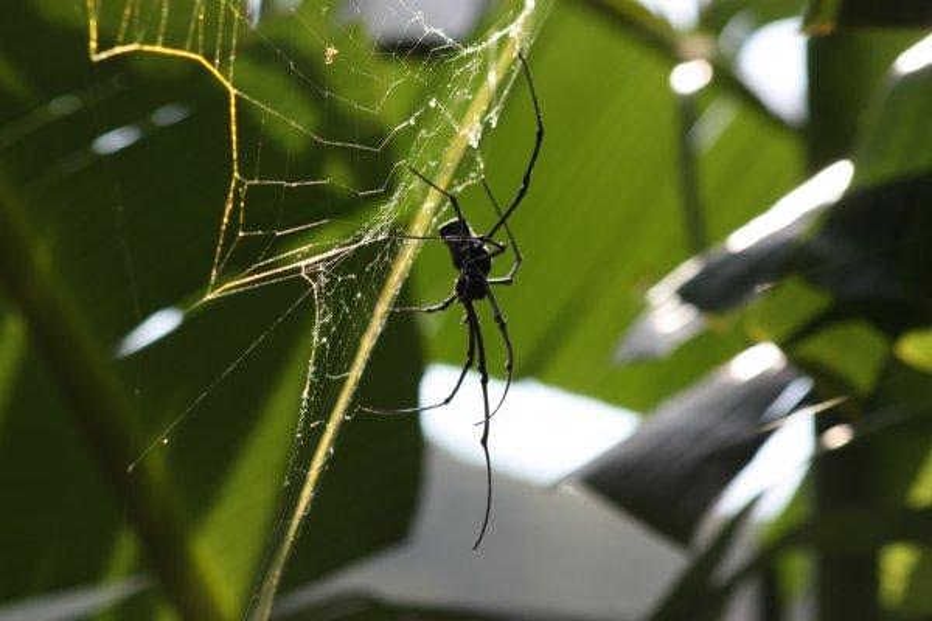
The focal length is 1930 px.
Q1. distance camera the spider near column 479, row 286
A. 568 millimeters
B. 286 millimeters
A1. A

